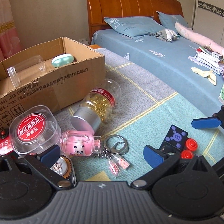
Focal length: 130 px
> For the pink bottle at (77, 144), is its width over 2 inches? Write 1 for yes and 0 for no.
0
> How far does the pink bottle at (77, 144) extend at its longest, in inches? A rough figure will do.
2 inches.
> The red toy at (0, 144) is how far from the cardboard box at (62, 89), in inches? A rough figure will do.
5 inches.
